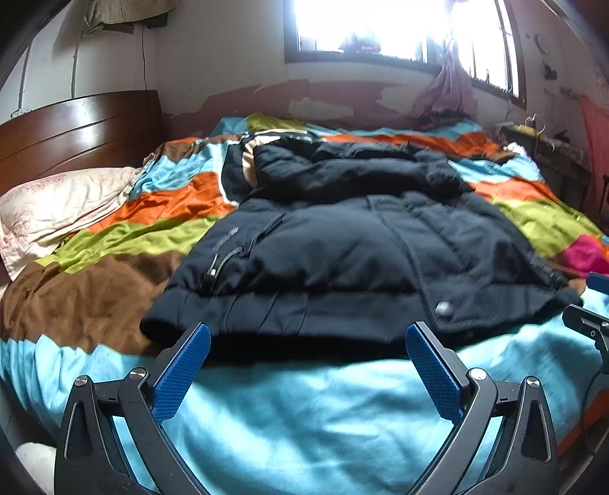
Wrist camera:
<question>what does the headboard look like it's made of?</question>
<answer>dark, polished wood</answer>
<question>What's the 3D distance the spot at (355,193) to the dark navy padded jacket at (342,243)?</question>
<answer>0.237m</answer>
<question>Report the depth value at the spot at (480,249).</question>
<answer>0.189m</answer>
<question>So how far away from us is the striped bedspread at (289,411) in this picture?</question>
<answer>0.110m</answer>
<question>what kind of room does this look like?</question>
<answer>a bedroom with worn, peeling walls</answer>
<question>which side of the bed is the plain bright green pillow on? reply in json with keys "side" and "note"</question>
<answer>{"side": "left", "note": "the pillow is pale with a faint pattern, not plain bright green"}</answer>
